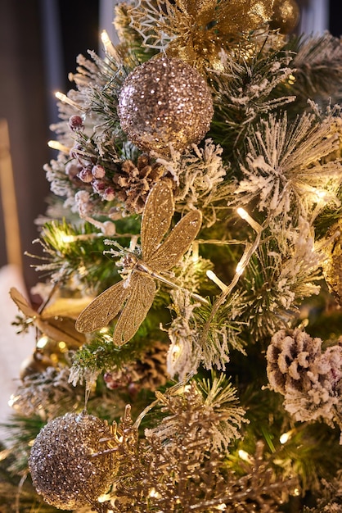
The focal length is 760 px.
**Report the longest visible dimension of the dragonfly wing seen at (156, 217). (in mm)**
66 millimeters.

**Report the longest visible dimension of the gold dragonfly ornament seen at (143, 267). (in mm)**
132 millimeters.

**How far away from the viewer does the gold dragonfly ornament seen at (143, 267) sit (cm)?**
63.1 centimeters.

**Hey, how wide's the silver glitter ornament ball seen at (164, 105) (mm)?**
76 millimeters.

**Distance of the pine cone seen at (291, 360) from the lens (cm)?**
62.0 centimeters.

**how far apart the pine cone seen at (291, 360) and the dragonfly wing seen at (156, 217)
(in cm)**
16.1 centimeters.

